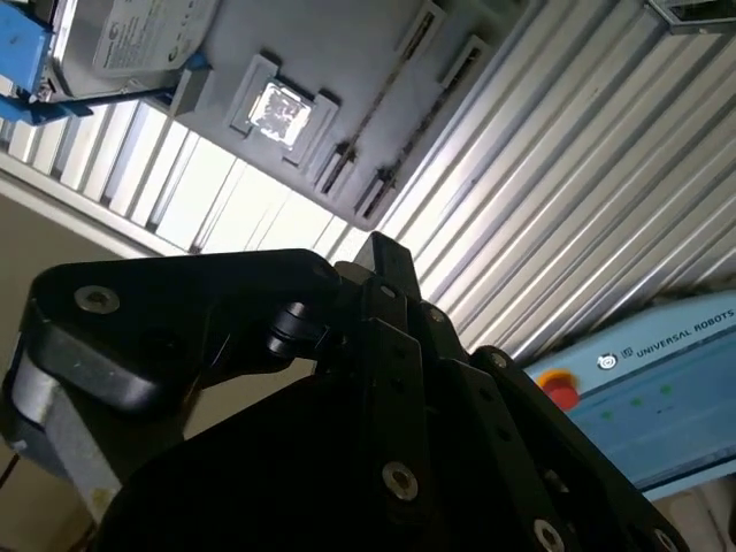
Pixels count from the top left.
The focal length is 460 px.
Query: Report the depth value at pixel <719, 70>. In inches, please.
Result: I'd say 12.4 inches.
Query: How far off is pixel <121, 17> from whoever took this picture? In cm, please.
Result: Roughly 20.3 centimeters from the viewpoint.
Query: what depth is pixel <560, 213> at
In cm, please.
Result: That's 36.6 centimeters.
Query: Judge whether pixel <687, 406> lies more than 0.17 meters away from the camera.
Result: Yes.
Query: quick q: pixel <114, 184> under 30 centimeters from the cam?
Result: No.
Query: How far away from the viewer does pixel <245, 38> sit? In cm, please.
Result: It's about 30.3 centimeters away.
